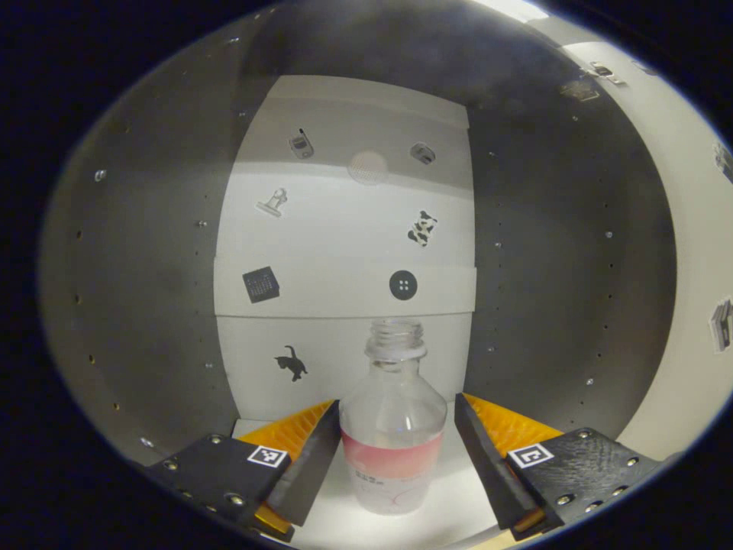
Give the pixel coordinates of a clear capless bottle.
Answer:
[393, 428]

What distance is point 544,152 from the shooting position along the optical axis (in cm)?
21.5

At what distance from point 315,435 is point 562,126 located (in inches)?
16.19

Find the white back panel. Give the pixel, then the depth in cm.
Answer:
(340, 244), 32.4 cm

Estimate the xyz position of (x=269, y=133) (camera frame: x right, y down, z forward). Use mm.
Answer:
(-162, -251, 303)

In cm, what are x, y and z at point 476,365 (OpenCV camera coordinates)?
(17.7, 17.0, 34.4)

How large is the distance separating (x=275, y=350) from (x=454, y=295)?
0.278m

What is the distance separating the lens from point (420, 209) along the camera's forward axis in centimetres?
35.5

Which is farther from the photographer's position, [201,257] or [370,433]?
[201,257]

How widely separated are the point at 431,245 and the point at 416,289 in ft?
0.257

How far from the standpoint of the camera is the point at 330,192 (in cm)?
32.5

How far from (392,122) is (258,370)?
492 millimetres

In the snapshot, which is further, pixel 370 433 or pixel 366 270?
pixel 366 270

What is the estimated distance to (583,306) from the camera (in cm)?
17.6

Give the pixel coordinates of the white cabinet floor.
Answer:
(447, 512)

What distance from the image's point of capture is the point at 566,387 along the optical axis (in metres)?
0.175

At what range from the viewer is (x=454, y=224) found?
367 mm

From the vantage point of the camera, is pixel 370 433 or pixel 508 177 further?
pixel 508 177

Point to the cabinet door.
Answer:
(706,305)

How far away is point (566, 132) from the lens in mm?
168

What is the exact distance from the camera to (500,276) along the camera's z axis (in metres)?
0.314
